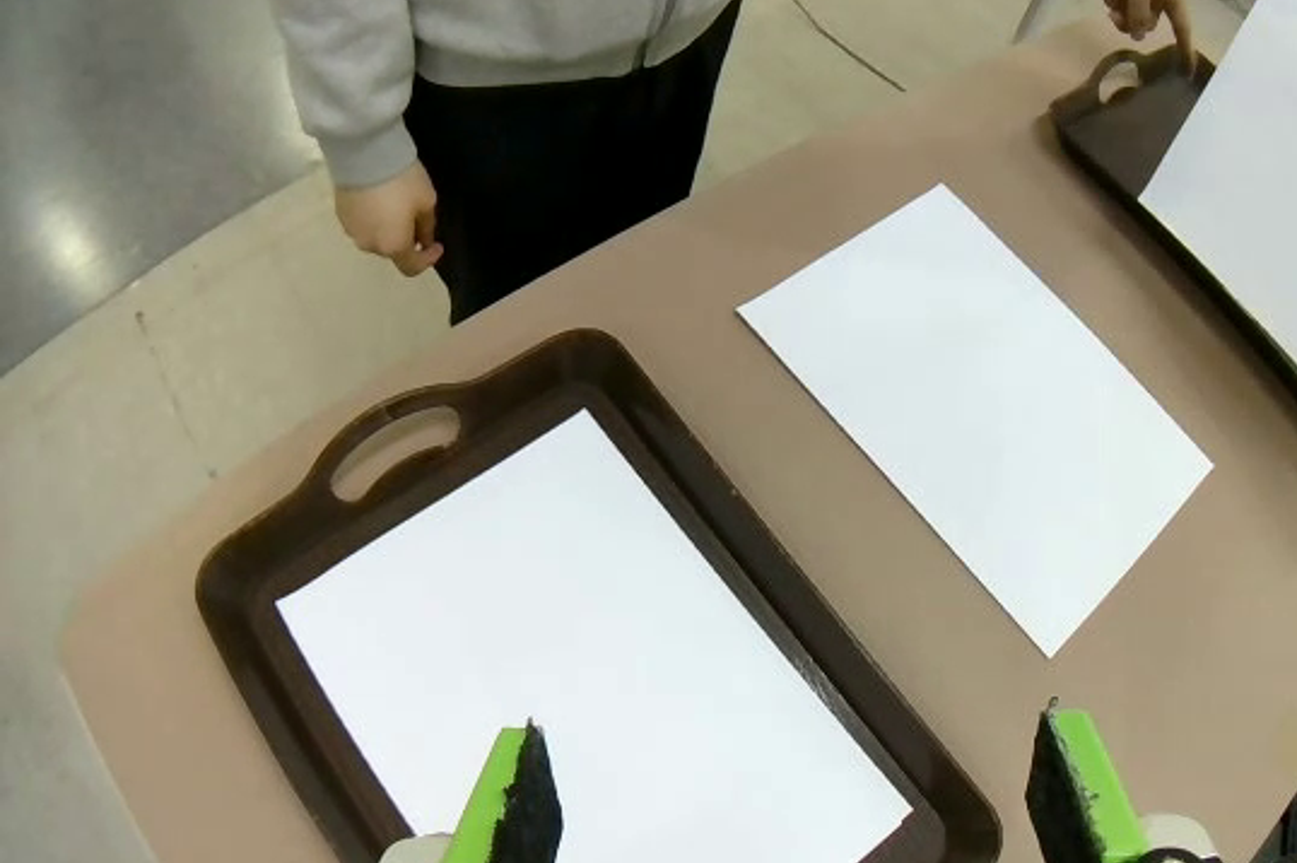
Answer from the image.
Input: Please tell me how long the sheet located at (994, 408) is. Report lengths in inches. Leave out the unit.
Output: 11.5
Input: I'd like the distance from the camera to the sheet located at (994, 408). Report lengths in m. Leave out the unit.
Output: 0.567
